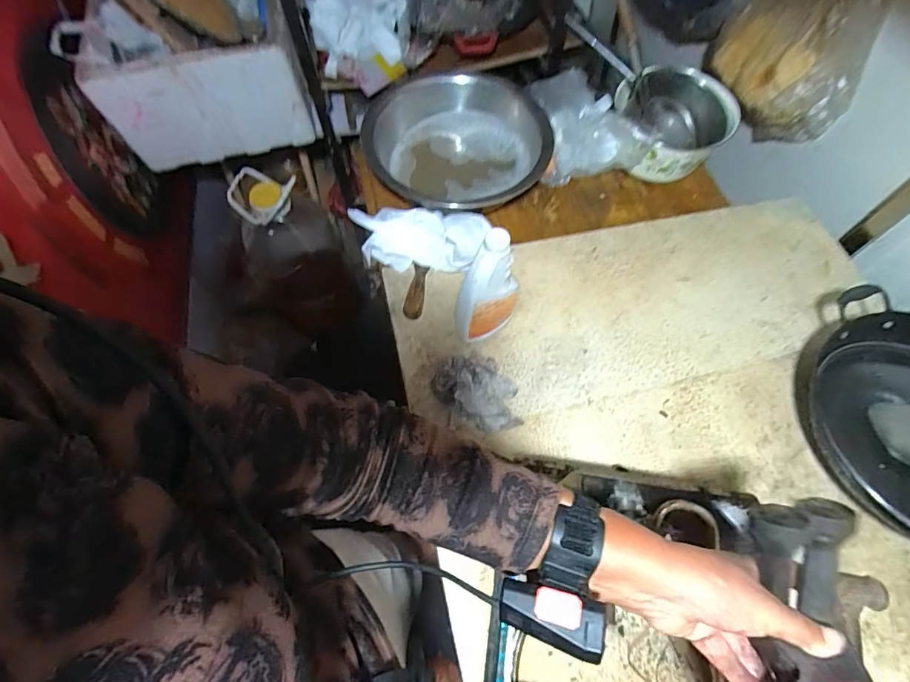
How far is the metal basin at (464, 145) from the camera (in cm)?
79.9
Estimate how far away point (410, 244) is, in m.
0.69
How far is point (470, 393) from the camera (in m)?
0.60
